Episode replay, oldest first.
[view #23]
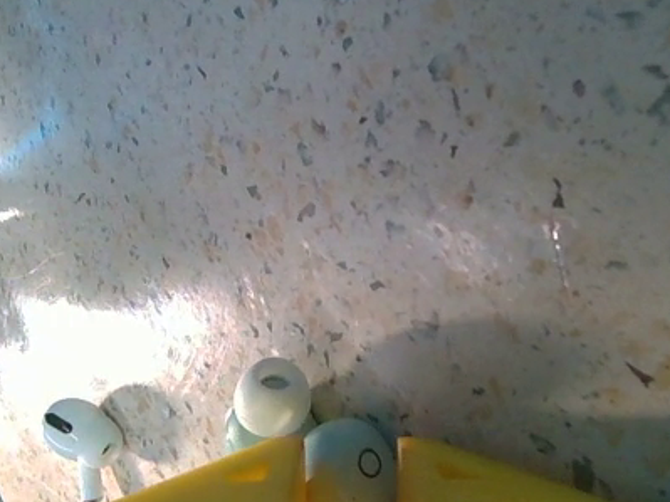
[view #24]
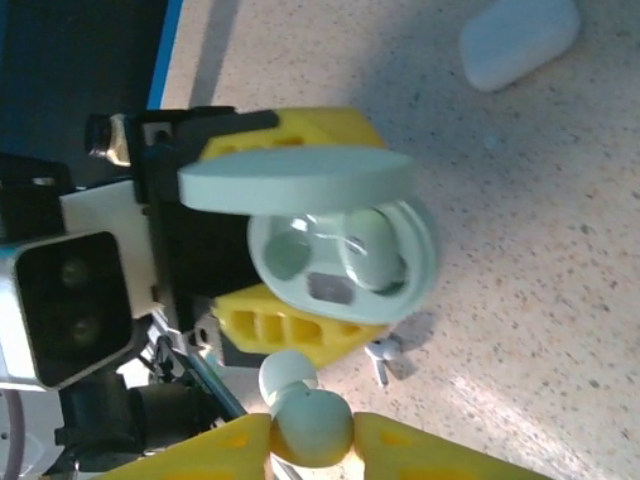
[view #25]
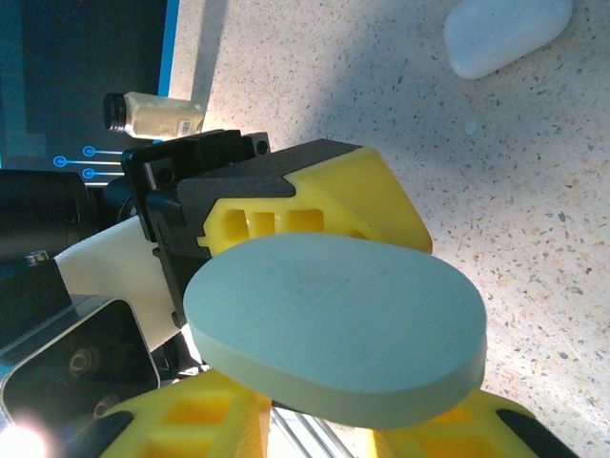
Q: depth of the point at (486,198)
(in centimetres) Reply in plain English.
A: Measured from the camera, the point at (486,198) is 22.2 cm away.
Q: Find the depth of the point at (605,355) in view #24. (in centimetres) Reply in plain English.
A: The scene depth at the point at (605,355) in view #24 is 23.3 cm.
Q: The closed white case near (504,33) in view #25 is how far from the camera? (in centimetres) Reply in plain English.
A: In camera coordinates, the closed white case near (504,33) in view #25 has a depth of 18.9 cm.
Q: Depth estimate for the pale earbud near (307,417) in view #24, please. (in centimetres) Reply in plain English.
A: The pale earbud near (307,417) in view #24 appears at a camera distance of 8.6 cm.
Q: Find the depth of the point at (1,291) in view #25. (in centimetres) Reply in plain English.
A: Looking through the camera, the point at (1,291) in view #25 is about 9.5 cm away.
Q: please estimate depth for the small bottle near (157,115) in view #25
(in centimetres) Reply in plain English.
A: Seen from the camera, the small bottle near (157,115) in view #25 lies at a depth of 43.4 cm.
